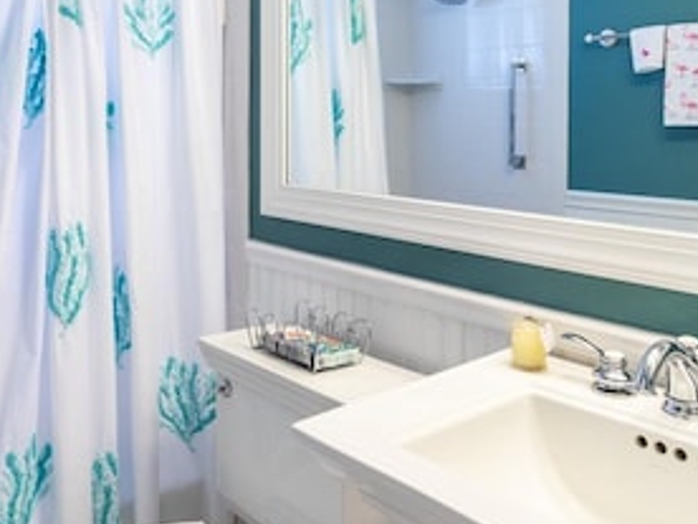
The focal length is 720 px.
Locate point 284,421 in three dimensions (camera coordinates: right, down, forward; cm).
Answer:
(-15, 33, 154)

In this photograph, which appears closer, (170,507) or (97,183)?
(97,183)

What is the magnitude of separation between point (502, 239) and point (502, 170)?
0.14 meters

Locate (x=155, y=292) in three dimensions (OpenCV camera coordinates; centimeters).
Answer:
(-53, 8, 190)

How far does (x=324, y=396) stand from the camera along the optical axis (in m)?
1.42

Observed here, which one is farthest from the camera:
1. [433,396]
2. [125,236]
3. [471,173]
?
[125,236]

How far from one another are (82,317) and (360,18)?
101 centimetres

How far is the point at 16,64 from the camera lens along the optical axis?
1573 mm

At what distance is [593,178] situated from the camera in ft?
4.44

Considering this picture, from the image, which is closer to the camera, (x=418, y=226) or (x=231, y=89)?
(x=418, y=226)

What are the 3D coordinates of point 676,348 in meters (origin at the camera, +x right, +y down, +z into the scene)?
(0.46, 0.12, 1.15)

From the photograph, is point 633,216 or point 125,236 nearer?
point 633,216

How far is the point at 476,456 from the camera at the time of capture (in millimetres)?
1128

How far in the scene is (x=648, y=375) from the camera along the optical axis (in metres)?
1.17

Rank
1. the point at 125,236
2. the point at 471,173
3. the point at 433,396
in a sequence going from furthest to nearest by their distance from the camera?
the point at 125,236 > the point at 471,173 > the point at 433,396

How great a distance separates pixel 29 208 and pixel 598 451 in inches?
51.7

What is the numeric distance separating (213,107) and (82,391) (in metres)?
0.83

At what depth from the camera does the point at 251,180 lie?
2.03m

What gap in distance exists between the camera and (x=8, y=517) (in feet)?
5.41

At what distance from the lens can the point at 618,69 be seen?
1.32m

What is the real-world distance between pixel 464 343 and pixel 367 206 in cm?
39

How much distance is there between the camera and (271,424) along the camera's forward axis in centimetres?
157

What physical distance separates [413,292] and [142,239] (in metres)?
0.74
